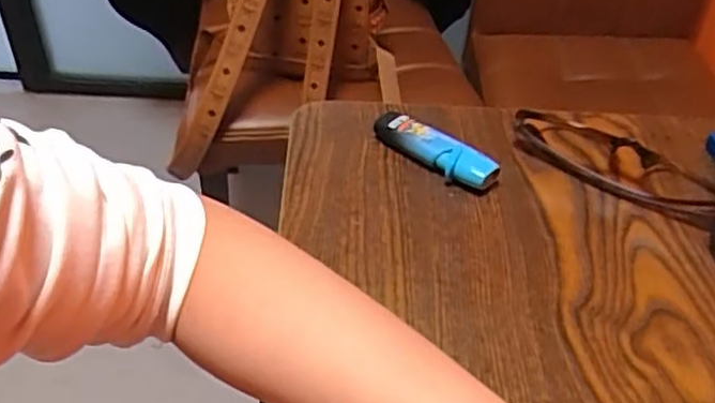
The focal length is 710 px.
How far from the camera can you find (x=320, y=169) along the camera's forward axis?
16.78 inches

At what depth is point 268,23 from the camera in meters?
1.041

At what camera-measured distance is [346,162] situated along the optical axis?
0.432 meters

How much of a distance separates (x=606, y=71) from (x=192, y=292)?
103.3 centimetres

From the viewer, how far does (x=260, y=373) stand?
0.890 ft

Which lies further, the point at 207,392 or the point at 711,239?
the point at 207,392

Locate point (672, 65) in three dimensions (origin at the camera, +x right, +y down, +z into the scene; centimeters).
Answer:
(51.8, -22.3, 115.2)

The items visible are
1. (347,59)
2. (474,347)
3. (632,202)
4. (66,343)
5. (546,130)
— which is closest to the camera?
(66,343)

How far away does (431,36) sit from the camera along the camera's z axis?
1291mm

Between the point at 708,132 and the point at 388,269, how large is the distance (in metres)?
0.256

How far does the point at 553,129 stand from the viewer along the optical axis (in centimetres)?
46.6

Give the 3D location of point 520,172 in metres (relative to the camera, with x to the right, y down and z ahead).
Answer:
(0.101, -0.018, 0.437)

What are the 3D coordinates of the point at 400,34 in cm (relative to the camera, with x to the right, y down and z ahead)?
(7.6, -28.7, 124.4)

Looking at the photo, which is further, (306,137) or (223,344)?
(306,137)

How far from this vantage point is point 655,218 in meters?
0.404

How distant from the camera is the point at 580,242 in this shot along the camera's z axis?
0.387 m

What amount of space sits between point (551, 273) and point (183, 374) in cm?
90.8

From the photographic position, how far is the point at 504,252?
0.375 metres

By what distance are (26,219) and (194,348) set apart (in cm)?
8.7

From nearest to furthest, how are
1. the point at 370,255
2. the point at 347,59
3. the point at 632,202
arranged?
the point at 370,255
the point at 632,202
the point at 347,59

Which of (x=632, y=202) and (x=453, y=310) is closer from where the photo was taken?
(x=453, y=310)

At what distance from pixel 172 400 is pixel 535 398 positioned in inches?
37.66

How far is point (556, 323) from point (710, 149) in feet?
0.646
